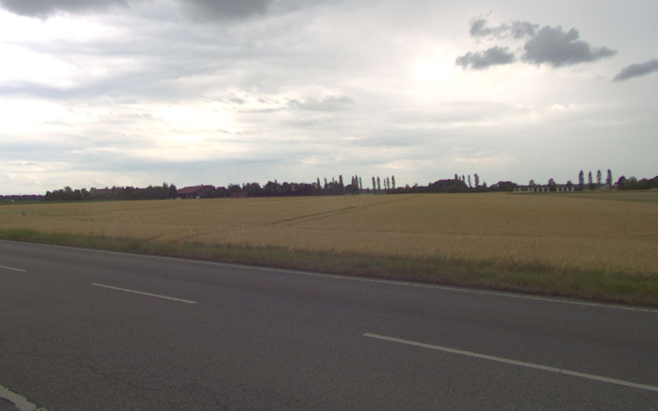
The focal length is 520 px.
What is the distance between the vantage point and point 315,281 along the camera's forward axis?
10282 millimetres

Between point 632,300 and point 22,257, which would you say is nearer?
point 632,300

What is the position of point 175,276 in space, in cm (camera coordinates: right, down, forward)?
(-320, 145, 1064)

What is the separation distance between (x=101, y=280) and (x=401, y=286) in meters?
5.82

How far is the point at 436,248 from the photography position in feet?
51.3

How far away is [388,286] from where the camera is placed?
31.7 feet

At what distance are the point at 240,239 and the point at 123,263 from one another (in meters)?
7.21

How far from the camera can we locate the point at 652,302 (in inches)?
327

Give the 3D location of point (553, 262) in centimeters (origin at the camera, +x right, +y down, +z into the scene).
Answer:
(500, 125, 1263)

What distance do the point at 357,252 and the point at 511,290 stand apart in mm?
6680

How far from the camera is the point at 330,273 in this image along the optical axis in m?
11.3

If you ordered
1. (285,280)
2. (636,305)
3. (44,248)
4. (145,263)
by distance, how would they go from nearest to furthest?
(636,305)
(285,280)
(145,263)
(44,248)

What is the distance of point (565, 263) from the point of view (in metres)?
12.6

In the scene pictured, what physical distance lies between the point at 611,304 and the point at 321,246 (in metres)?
9.92

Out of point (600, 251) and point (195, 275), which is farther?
point (600, 251)

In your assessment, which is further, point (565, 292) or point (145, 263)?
point (145, 263)

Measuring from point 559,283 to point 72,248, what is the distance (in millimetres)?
15456

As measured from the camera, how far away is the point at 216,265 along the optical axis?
12906 mm

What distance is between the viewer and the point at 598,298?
8523 mm

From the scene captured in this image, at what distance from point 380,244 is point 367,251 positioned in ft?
6.45

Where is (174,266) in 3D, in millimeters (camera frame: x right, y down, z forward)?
(-3761, 1455, 12430)

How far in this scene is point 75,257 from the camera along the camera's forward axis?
14541 mm

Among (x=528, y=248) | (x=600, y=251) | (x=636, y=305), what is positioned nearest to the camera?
(x=636, y=305)
